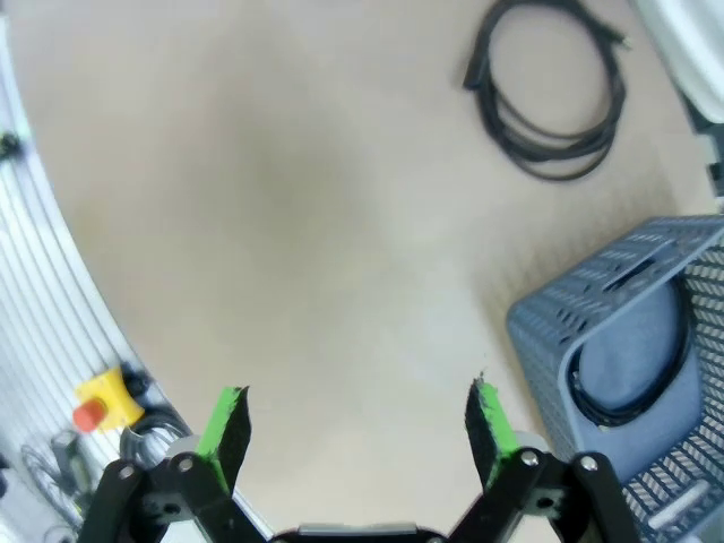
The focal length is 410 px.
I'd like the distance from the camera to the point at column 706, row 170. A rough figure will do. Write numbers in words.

Three hundred fifteen millimetres

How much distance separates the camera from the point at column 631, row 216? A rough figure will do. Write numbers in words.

Three hundred twenty-three millimetres

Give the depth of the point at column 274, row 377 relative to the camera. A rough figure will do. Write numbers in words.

Three hundred forty-three millimetres

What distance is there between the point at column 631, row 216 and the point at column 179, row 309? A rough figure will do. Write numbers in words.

Four hundred twenty-three millimetres

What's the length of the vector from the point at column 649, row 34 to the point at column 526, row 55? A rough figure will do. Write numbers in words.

One hundred sixty-eight millimetres

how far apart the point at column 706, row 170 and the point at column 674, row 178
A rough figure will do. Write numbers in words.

Fifty-eight millimetres

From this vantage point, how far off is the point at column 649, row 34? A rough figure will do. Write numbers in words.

Two hundred ninety millimetres

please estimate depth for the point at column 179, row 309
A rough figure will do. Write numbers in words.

Three hundred thirty-two millimetres

